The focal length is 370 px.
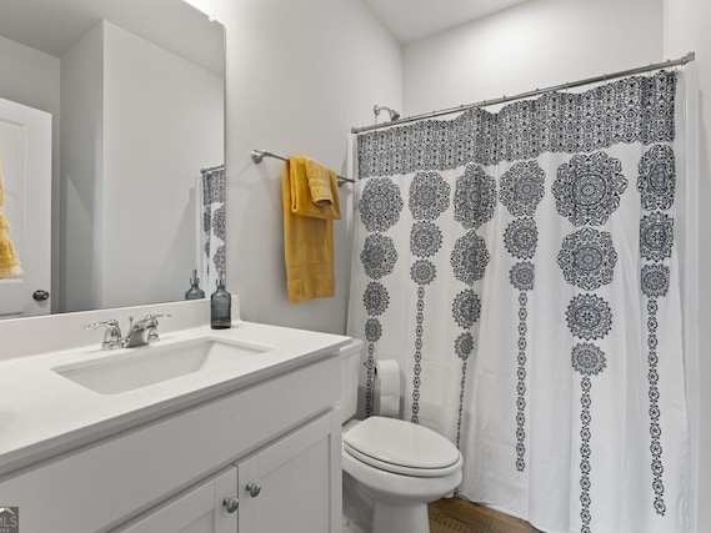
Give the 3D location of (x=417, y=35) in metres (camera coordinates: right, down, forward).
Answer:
(0.41, -1.54, 2.49)

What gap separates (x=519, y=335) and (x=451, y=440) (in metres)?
0.59

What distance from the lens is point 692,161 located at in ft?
4.26

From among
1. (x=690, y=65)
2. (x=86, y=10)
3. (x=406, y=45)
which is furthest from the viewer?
(x=406, y=45)

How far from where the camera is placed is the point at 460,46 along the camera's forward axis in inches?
94.0

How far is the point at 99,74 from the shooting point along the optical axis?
1013mm

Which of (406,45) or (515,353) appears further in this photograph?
(406,45)

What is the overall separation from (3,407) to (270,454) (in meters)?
0.50

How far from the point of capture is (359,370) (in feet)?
6.21

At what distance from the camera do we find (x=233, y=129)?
139 cm

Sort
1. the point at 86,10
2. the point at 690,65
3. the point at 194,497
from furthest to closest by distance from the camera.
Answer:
the point at 690,65 → the point at 86,10 → the point at 194,497

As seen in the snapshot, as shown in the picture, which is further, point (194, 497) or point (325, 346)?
point (325, 346)

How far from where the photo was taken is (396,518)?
136cm

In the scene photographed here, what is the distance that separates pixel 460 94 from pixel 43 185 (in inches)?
89.1

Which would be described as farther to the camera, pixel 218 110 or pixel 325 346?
pixel 218 110

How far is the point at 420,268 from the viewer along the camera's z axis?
182 centimetres

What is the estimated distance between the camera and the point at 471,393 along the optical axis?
5.65 feet

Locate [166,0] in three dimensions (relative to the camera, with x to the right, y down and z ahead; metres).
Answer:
(-0.62, -0.87, 1.18)

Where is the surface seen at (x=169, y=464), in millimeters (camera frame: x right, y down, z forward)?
(-328, 350, 639)

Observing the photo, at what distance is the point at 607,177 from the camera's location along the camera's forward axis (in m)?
1.43

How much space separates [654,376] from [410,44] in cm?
237

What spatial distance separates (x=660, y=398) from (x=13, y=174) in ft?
6.81

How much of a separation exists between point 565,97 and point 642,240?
24.6 inches
